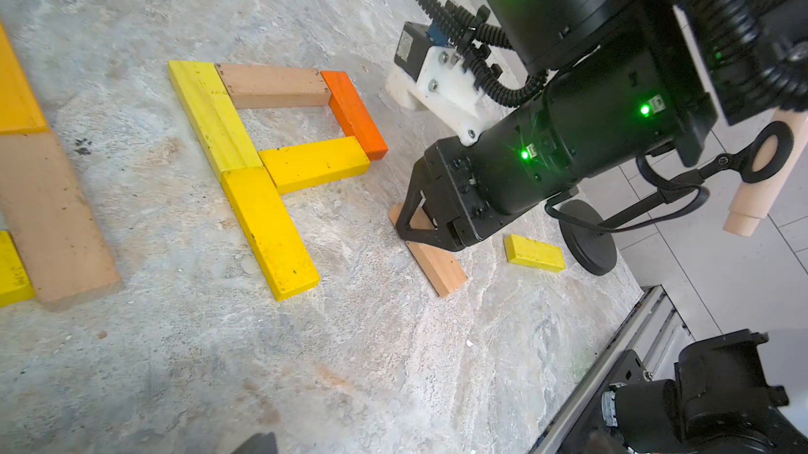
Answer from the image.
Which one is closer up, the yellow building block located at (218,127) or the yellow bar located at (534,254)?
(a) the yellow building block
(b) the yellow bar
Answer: a
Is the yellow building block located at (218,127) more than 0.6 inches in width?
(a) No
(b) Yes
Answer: b
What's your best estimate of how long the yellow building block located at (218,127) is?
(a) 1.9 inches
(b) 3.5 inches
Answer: b
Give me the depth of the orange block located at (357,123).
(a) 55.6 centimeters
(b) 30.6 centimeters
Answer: b
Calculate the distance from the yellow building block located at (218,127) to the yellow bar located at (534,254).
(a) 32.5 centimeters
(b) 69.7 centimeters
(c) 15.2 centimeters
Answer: a
